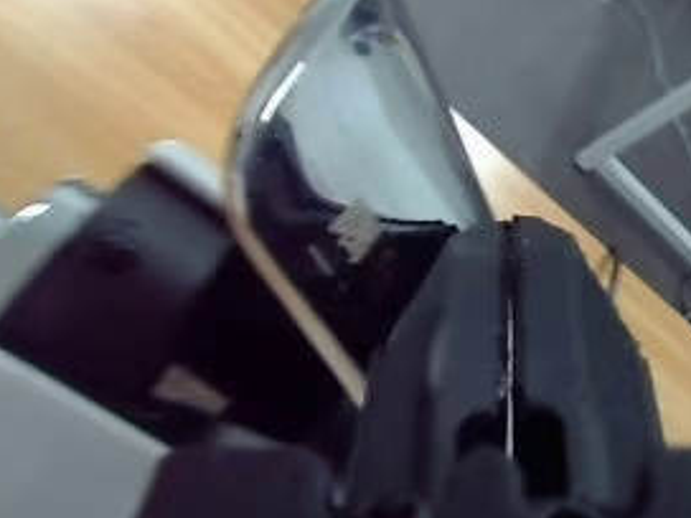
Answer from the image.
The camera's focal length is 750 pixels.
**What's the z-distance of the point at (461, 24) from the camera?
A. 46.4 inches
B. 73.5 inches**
B

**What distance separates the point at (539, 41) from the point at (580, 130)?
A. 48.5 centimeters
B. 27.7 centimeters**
B

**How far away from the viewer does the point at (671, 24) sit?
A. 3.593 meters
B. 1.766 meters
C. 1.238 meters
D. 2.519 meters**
D

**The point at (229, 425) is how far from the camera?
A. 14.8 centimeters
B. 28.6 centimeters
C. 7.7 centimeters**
A

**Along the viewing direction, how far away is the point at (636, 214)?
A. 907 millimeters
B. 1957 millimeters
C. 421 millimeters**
B

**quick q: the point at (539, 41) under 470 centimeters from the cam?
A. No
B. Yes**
B

